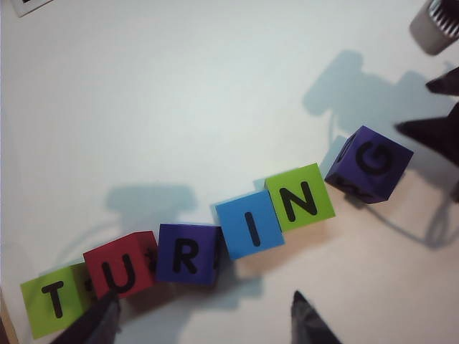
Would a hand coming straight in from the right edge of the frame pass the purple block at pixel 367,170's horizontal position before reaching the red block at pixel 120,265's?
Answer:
Yes.
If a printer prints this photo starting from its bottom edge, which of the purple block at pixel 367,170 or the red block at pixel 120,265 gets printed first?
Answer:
The red block.
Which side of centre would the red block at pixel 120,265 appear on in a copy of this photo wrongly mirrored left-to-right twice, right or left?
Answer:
Left.
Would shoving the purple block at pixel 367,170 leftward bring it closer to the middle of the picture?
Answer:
Yes.
